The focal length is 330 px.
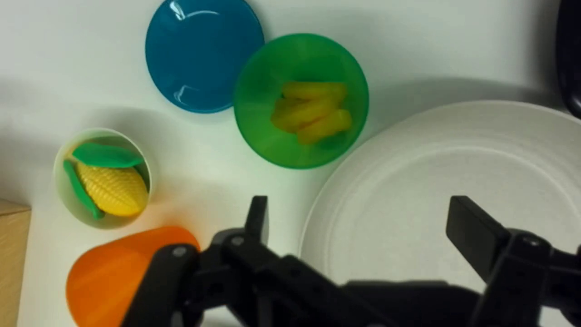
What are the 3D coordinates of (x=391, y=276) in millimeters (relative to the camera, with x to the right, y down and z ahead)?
(82, 91, 270)

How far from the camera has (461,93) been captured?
9.90 inches

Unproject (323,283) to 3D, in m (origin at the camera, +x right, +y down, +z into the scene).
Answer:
(0.009, 0.031, 0.088)

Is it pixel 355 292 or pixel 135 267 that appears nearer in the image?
pixel 355 292

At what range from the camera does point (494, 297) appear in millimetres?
80

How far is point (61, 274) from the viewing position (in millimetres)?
317

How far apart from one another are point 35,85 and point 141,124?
10.2 centimetres

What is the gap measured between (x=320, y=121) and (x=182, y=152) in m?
0.13

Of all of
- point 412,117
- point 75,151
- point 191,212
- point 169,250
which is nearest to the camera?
point 169,250

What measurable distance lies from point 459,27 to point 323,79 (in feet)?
0.37

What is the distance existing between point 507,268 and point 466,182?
0.18 metres

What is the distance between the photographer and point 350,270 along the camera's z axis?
0.894ft

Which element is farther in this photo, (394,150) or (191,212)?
(191,212)

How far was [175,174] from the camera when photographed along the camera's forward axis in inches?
11.29

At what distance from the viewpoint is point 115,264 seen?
22.7 cm

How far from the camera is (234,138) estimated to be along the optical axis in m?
0.28

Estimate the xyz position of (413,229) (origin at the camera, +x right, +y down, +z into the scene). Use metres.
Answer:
(0.096, 0.051, 0.263)

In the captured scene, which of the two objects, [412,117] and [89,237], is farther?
[89,237]

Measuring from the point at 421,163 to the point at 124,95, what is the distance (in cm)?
25.0

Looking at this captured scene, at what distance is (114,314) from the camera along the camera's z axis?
236 millimetres

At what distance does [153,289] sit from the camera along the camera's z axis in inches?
3.61

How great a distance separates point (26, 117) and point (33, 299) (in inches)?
6.95

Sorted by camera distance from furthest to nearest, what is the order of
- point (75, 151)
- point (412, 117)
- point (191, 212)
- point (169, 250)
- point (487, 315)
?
point (191, 212) → point (75, 151) → point (412, 117) → point (169, 250) → point (487, 315)
